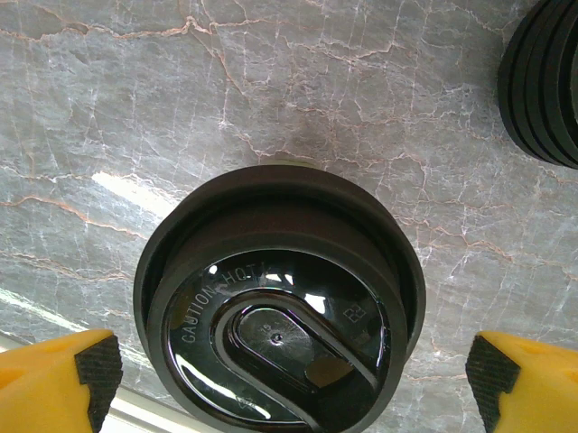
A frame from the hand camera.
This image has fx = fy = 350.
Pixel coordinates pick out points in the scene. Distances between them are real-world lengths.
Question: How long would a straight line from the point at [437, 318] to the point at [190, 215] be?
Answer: 202 millimeters

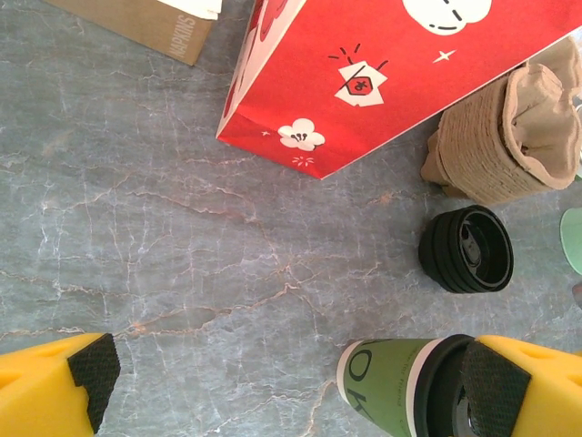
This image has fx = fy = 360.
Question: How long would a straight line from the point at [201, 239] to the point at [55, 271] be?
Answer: 102 millimeters

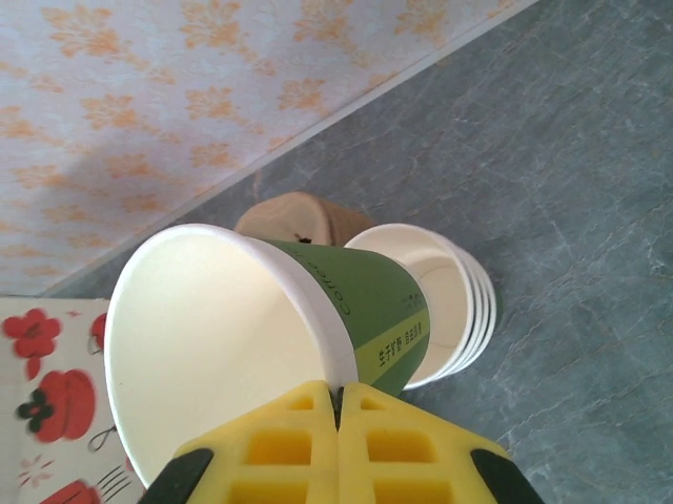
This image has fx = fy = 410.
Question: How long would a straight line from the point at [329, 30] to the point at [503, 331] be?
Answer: 304 millimeters

